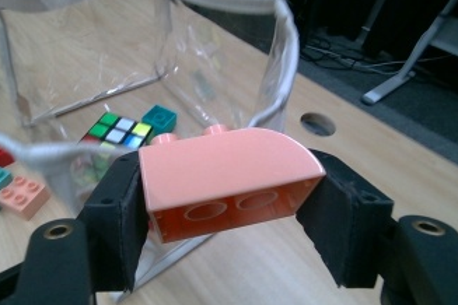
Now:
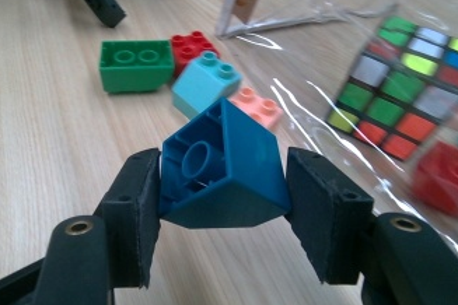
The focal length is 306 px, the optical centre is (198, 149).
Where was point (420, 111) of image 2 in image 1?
hidden
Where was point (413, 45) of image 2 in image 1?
[109, 134]
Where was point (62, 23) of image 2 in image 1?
out of view
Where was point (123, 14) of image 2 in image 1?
out of view
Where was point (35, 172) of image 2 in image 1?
out of view
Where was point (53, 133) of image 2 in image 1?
out of view
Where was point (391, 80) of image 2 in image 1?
[95, 160]
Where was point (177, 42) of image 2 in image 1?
out of view
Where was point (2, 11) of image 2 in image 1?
out of view
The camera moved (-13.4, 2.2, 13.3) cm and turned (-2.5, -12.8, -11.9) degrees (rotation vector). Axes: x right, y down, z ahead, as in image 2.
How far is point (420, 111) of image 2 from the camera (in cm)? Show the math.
Match in image 1: hidden, so can't triangulate
Depth by eye ~ 16.5 cm
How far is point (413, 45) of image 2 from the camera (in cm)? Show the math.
Match in image 1: (109, 134)
Lens distortion: small
With the camera's turn undone = (109, 134) rotated by (2.5, 12.8, 11.9) degrees = (185, 111)
Shift in x = 185 - 413 = -228 px
Pixels from centre = 185 - 198 = -13 px
Depth = (focal length * move right - pixels from centre * move ahead) / shift = (306 * (-13.4) - (-13) * 13.3) / (-228) = (-4100.4 - (-172.9)) / (-228) = -3927.5 / (-228) = 17.2 cm
